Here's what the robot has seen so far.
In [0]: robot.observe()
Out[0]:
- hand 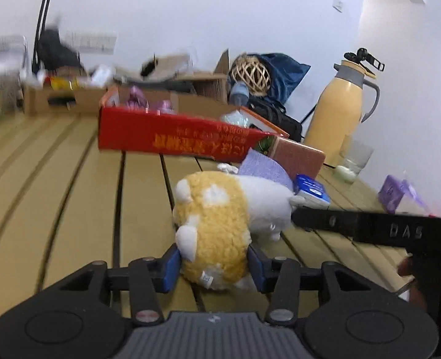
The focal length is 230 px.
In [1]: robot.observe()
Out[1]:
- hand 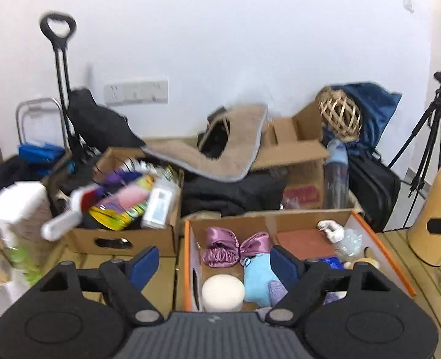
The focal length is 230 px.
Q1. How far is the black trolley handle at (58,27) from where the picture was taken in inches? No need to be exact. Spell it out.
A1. twenty-three inches

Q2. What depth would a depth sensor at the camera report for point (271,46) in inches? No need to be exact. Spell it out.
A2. thirty inches

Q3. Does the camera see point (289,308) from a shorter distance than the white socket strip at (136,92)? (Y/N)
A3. Y

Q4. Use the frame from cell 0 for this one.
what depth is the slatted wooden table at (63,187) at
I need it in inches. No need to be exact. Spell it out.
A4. eight inches

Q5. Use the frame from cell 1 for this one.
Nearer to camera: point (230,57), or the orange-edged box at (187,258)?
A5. the orange-edged box at (187,258)

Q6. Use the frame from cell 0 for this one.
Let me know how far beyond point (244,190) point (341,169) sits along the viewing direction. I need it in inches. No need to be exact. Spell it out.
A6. fourteen inches

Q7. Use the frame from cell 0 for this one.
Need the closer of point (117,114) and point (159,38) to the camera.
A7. point (117,114)

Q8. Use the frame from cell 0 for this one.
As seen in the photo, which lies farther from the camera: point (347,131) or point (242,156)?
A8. point (347,131)

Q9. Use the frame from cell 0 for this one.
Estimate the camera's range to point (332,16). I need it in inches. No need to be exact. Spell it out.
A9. forty-one inches

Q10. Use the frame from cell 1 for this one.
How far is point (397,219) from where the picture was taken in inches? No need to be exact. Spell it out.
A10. forty-four inches

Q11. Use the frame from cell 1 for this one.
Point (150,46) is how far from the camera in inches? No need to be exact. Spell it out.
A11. twenty-eight inches

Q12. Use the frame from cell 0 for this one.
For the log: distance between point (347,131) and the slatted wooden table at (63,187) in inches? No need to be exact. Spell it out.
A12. twenty-five inches

